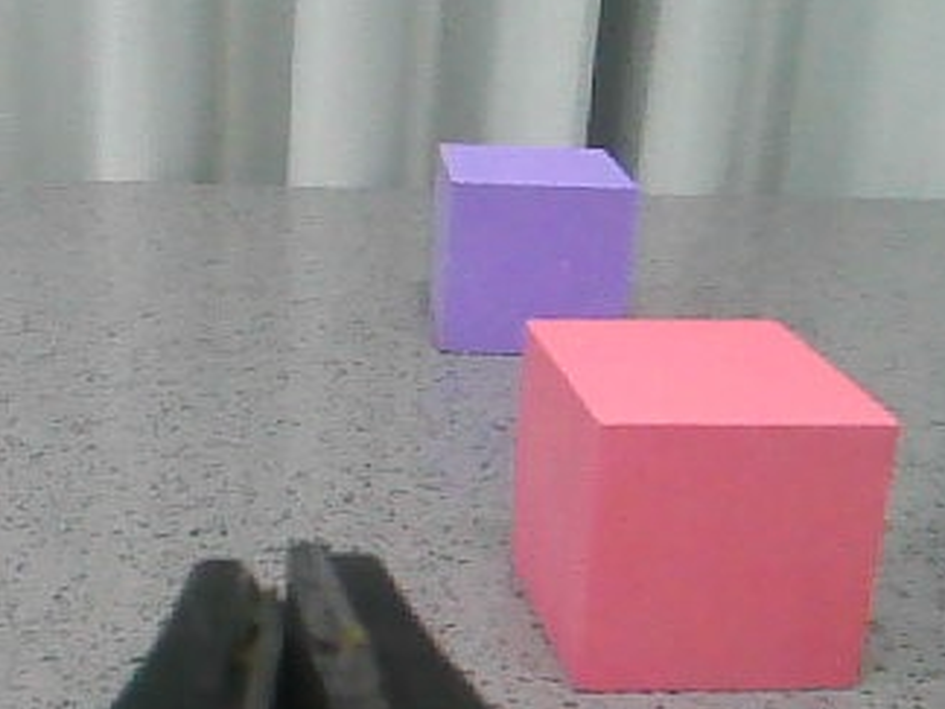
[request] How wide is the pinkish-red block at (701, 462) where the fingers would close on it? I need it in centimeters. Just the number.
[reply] 8.1
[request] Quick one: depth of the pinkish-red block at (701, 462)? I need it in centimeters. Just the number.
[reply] 27.9
